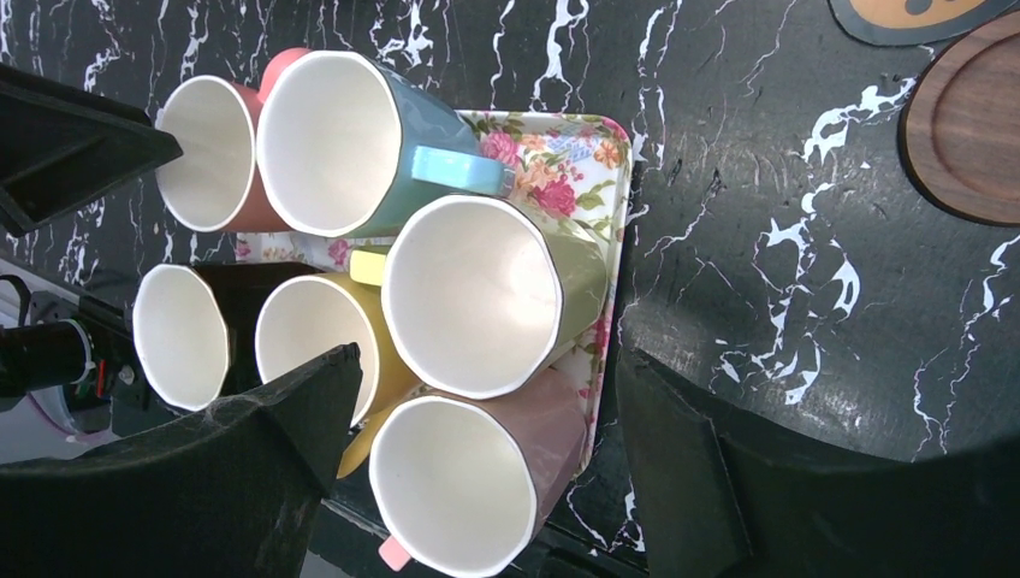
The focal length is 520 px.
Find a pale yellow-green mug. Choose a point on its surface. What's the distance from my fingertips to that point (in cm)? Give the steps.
Where the fingertips would meet: pixel (483, 356), depth ≈ 14.9 cm
Pale yellow-green mug: pixel (481, 296), depth ≈ 24.3 cm
Ahead = object depth - fingertip depth = 24.3 - 14.9 = 9.4 cm
Right of the fingertips ≈ -0.6 cm
Down from the fingertips ≈ -1.6 cm
Straight-line distance = √(ahead² + right² + down²) = √(9.4² + (-0.6)² + (-1.6)²) = 9.6 cm
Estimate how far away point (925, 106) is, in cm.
23.0
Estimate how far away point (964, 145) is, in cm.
22.7
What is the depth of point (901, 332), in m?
0.248
